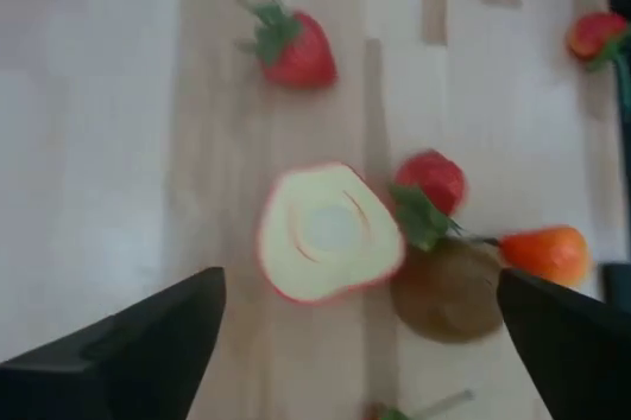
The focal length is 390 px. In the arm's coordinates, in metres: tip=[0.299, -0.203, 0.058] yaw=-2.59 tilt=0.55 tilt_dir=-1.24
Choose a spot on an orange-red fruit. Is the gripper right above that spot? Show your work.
Orange-red fruit: pixel (547, 250)
Where the gripper would land: (350, 285)
Offset right in the image ≈ 0.089 m
Offset up in the image ≈ 0.015 m
Image right, in the arm's axes = (cos(yaw), sin(yaw)) = (cos(-2.59), sin(-2.59)) = (-0.852, -0.524)
Image up, in the arm's axes = (-sin(yaw), cos(yaw)) = (0.524, -0.852)
Move = offset right × image right + offset up × image up = 0.089 × (-0.852, -0.524) + 0.015 × (0.524, -0.852) = (-0.068, -0.059) m
New position = tip + move = (0.299, -0.203) + (-0.068, -0.059) = (0.231, -0.262) m
Distance to move = √((-0.068)² + (-0.059)²) = 0.090 m
Lined up (within 0.02 m)? 0.090 ≥ 0.02, so no
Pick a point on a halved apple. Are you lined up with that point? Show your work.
Halved apple: pixel (329, 239)
Where the gripper would land: (350, 285)
Offset right in the image ≈ -0.007 m
Offset up in the image ≈ 0.017 m
Image right, in the arm's axes = (cos(yaw), sin(yaw)) = (cos(-2.59), sin(-2.59)) = (-0.852, -0.524)
Image up, in the arm's axes = (-sin(yaw), cos(yaw)) = (0.524, -0.852)
Move = offset right × image right + offset up × image up = -0.007 × (-0.852, -0.524) + 0.017 × (0.524, -0.852) = (0.015, -0.011) m
New position = tip + move = (0.299, -0.203) + (0.015, -0.011) = (0.314, -0.214) m
Distance to move = √(0.015² + (-0.011)²) = 0.019 m
Lined up (within 0.02 m)? 0.019 < 0.02, so yes
